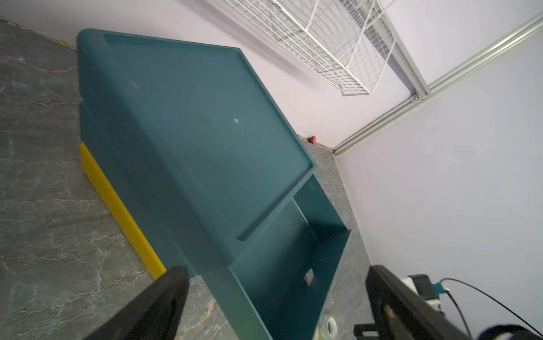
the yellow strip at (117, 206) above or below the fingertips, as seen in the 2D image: above
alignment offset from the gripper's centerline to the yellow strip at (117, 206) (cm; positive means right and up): -20, -6
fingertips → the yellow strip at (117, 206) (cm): 25
